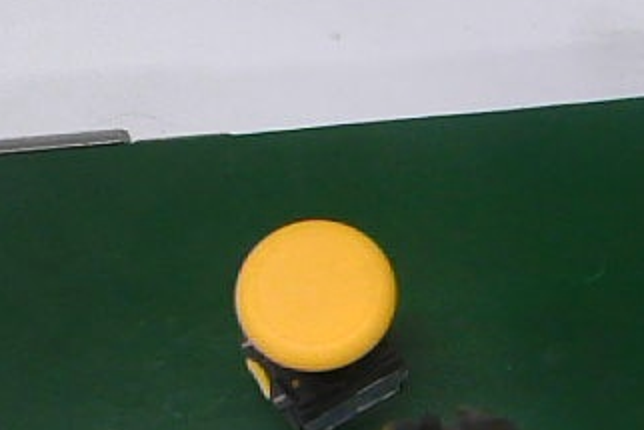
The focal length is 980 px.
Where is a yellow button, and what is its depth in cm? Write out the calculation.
Pixel: (317, 281)
Edges: (260, 350), (370, 240)
Size in the image = √((370 - 260)² + (350 - 240)²) = 156 px
Physical size ≈ 4.0 cm
Distance from the camera = focal length · physical size / size in the image = 980 · 4.0 / 156 = 25.1 cm
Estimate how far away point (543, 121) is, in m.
0.341
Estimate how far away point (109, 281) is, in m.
0.309
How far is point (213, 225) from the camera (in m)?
0.319
